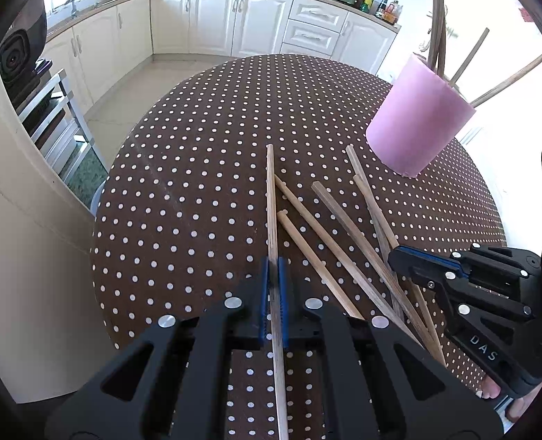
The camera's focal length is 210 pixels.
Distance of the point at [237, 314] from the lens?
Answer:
~74 millimetres
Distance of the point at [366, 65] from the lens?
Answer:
~1243 millimetres
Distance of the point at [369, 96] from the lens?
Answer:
~252 millimetres
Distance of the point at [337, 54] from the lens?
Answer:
~1228 millimetres
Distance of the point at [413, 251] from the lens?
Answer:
~116 millimetres
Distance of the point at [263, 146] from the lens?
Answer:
~168 millimetres
